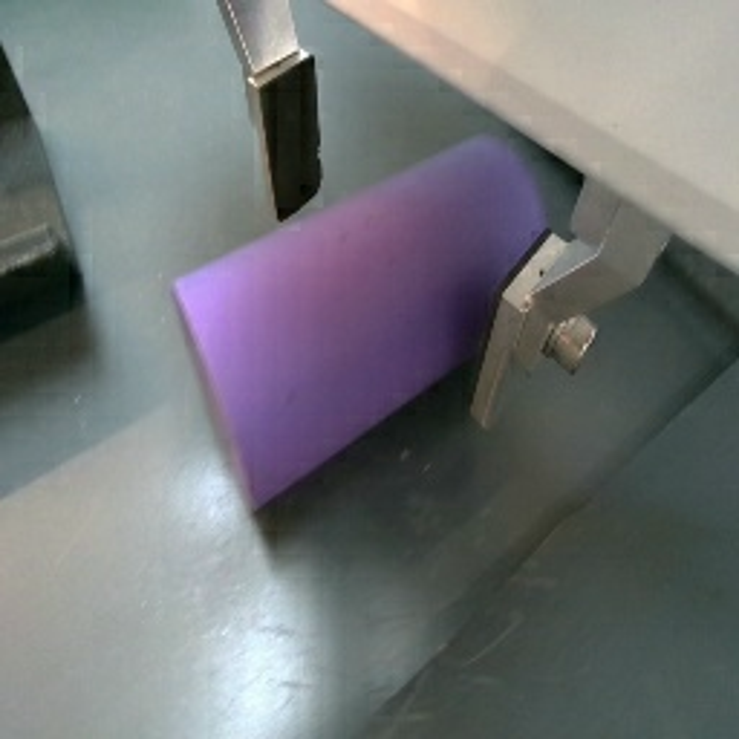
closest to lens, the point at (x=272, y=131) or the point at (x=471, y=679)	point at (x=471, y=679)
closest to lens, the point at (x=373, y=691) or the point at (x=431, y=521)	point at (x=373, y=691)
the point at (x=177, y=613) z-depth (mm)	120
